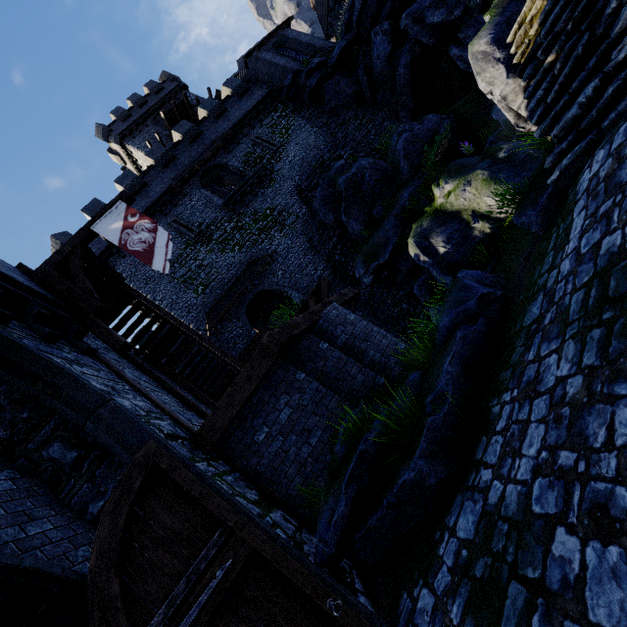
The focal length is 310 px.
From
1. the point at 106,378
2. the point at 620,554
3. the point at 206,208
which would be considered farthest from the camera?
the point at 206,208

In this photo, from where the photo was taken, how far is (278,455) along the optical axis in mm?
6262

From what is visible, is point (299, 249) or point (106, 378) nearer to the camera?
point (106, 378)

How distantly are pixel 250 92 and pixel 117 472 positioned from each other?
2998 centimetres

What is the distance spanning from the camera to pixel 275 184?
22.5 meters

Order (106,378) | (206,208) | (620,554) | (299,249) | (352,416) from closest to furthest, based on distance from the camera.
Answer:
(620,554) → (352,416) → (106,378) → (299,249) → (206,208)

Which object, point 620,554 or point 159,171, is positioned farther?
point 159,171

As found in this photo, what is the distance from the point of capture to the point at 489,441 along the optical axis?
3.81 m

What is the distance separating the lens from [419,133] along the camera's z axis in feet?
53.3

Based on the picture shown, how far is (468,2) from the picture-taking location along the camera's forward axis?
16234 millimetres

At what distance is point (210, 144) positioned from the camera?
2378 centimetres

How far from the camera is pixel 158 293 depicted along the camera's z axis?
63.9 feet

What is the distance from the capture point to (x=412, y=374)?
5969 mm

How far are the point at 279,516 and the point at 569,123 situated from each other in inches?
312

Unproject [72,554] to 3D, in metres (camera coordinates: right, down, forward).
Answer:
(-2.51, 2.51, 3.26)

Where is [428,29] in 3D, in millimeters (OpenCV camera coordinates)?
(6753, -16638, 18391)

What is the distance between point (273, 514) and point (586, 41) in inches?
340

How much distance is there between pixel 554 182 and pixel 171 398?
9579 millimetres

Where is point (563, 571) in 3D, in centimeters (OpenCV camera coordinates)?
(172, 177, 215)

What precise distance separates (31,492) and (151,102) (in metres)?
42.7

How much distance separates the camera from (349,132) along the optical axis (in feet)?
77.2

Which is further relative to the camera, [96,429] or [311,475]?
[311,475]

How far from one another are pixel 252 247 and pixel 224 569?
19.1m
